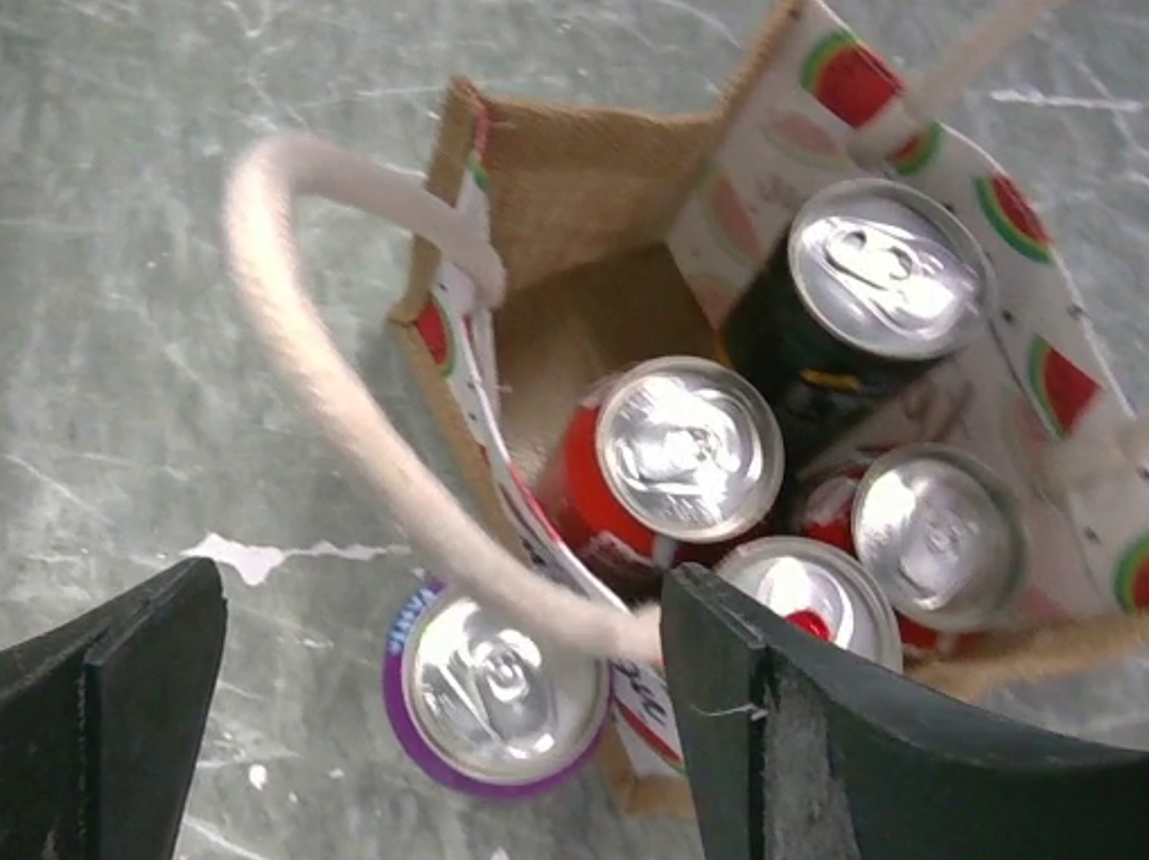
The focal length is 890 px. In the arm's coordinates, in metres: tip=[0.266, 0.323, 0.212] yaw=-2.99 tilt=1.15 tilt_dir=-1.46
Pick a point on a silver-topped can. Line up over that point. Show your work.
Silver-topped can: pixel (495, 716)
Going straight down, the gripper lands at: (456, 572)
Offset right in the picture ~ 0.016 m
Offset up in the picture ~ -0.024 m
Picture right, in the arm's axes = (cos(yaw), sin(yaw)) = (cos(-2.99), sin(-2.99)) = (-0.989, -0.151)
Picture up, in the arm's axes = (-sin(yaw), cos(yaw)) = (0.151, -0.989)
Move = offset right * picture right + offset up * picture up = 0.016 * (-0.989, -0.151) + (-0.024) * (0.151, -0.989) = (-0.019, 0.021) m
New position = tip + move = (0.266, 0.323) + (-0.019, 0.021) = (0.247, 0.344) m
Length of the move = sqrt((-0.019)**2 + 0.021**2) = 0.028 m
Already lined up (within 0.02 m)? 0.028 >= 0.02, so no
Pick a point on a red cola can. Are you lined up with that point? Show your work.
Red cola can: pixel (926, 518)
Going straight down, the gripper lands at: (456, 572)
Offset right in the picture ~ 0.140 m
Offset up in the picture ~ 0.031 m
Picture right, in the arm's axes = (cos(yaw), sin(yaw)) = (cos(-2.99), sin(-2.99)) = (-0.989, -0.151)
Picture up, in the arm's axes = (-sin(yaw), cos(yaw)) = (0.151, -0.989)
Move = offset right * picture right + offset up * picture up = 0.140 * (-0.989, -0.151) + 0.031 * (0.151, -0.989) = (-0.134, -0.052) m
New position = tip + move = (0.266, 0.323) + (-0.134, -0.052) = (0.132, 0.271) m
Length of the move = sqrt((-0.134)**2 + (-0.052)**2) = 0.144 m
Lined up (within 0.02 m)? 0.144 >= 0.02, so no
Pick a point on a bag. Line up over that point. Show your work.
Bag: pixel (601, 240)
Going straight down, the gripper lands at: (456, 572)
Offset right in the picture ~ 0.058 m
Offset up in the picture ~ 0.138 m
Picture right, in the arm's axes = (cos(yaw), sin(yaw)) = (cos(-2.99), sin(-2.99)) = (-0.989, -0.151)
Picture up, in the arm's axes = (-sin(yaw), cos(yaw)) = (0.151, -0.989)
Move = offset right * picture right + offset up * picture up = 0.058 * (-0.989, -0.151) + 0.138 * (0.151, -0.989) = (-0.037, -0.145) m
New position = tip + move = (0.266, 0.323) + (-0.037, -0.145) = (0.229, 0.178) m
Length of the move = sqrt((-0.037)**2 + (-0.145)**2) = 0.150 m
Already lined up (within 0.02 m)? 0.150 >= 0.02, so no
